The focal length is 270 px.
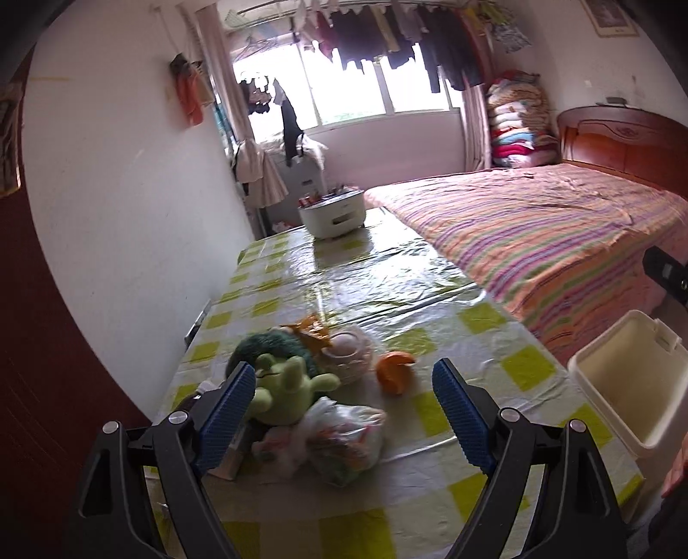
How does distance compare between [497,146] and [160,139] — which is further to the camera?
[497,146]

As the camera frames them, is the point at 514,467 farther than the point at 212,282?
No

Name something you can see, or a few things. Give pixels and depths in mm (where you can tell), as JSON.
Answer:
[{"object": "orange wrapper", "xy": [312, 329], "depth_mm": 282}, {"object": "striped cover", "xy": [538, 232], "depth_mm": 491}, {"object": "cream bin", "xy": [624, 391]}, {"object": "orange peel", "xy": [394, 372], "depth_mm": 261}, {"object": "green plush toy", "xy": [284, 383], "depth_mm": 185}, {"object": "white organiser box", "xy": [333, 213], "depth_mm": 761}]

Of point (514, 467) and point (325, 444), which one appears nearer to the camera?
point (514, 467)

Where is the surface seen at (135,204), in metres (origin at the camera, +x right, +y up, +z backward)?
(-0.608, 0.256, -0.560)

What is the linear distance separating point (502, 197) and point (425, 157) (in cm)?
205.2

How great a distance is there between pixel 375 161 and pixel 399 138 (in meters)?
0.38

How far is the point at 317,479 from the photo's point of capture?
197mm

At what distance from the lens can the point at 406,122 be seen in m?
2.35

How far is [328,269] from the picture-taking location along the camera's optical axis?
0.61 metres

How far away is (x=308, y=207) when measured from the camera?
767 mm

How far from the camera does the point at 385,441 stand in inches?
8.67

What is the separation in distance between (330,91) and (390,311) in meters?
2.71

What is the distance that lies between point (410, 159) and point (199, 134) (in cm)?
217.9

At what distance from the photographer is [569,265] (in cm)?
35.8

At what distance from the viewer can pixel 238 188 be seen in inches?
62.58

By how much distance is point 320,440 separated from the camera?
7.32 inches

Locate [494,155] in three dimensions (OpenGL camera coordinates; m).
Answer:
(1.626, 1.469, -2.235)
